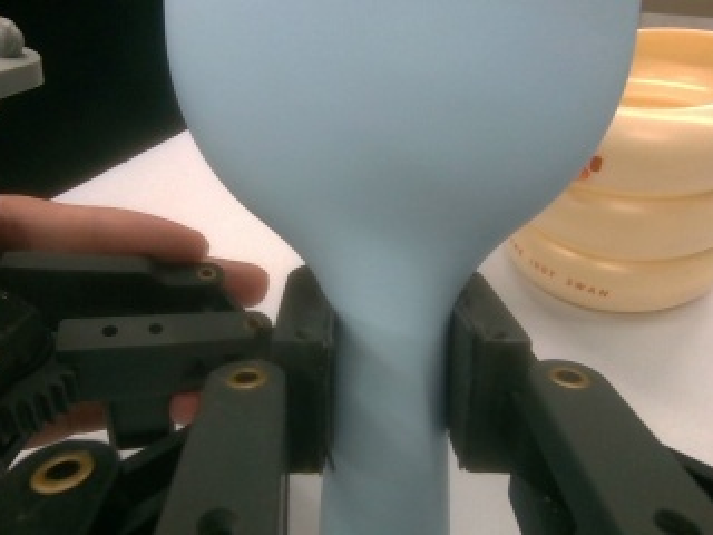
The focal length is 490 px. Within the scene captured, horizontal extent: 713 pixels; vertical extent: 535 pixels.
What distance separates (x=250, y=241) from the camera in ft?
1.03

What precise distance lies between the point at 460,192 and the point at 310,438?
44mm

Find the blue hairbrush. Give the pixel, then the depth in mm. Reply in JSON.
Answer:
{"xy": [402, 168], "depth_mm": 71}

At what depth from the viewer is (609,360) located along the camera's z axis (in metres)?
0.22

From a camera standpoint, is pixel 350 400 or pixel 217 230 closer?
pixel 350 400

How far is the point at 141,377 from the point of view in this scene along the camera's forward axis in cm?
10.8

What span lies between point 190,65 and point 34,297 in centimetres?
7.4

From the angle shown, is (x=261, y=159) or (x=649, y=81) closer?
(x=261, y=159)

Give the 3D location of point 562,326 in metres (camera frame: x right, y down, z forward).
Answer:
(0.098, 0.028, 0.233)

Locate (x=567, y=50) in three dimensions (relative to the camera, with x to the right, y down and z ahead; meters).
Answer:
(0.029, -0.030, 0.067)

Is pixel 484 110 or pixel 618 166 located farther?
pixel 618 166

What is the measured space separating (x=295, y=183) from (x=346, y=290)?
2.0cm

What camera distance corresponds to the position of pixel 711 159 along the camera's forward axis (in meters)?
0.17

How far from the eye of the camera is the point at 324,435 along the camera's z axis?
0.245 feet

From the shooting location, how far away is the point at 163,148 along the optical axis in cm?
43.0

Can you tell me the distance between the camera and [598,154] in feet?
0.59

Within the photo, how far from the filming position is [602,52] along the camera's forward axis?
69mm
